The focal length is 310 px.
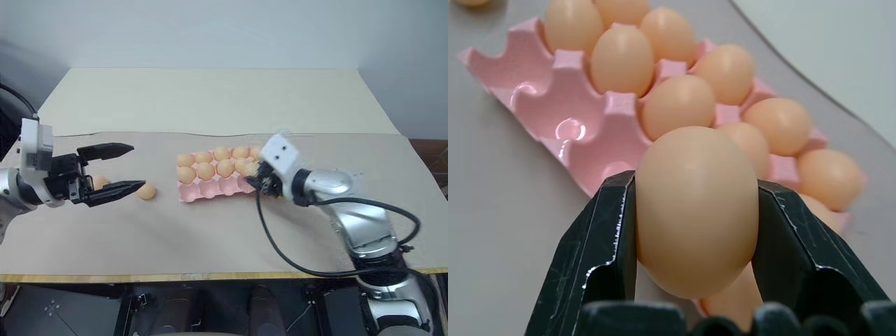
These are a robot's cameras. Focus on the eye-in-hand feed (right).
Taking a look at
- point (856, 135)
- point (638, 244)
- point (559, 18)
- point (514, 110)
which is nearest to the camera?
point (638, 244)

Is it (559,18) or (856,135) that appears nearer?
(559,18)

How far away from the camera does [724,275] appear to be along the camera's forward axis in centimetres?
8.5

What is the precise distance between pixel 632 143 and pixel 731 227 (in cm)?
11.0

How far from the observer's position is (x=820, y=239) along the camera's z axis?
6.6 cm

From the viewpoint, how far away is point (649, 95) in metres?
0.19

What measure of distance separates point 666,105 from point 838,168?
0.350ft

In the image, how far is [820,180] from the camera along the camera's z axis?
0.590 ft

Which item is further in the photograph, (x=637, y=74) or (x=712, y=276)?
(x=637, y=74)

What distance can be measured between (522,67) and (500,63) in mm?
13

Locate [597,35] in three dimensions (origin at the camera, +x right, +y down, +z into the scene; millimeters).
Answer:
(-48, -86, 201)

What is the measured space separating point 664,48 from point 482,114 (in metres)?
0.12

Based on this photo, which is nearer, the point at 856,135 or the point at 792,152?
the point at 792,152

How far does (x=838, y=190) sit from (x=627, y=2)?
0.606 feet

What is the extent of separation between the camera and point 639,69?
0.18 meters

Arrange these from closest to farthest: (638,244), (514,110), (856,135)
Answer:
(638,244) < (514,110) < (856,135)

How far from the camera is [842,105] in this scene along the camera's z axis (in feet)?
0.88

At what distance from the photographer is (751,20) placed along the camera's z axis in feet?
0.99

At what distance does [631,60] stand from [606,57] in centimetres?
1.5

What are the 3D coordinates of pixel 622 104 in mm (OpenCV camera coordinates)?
(-28, -37, 177)

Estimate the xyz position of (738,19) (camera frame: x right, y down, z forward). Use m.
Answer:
(0.064, -0.144, 0.298)

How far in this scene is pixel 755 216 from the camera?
0.279 ft

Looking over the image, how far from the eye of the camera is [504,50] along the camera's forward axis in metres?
0.20
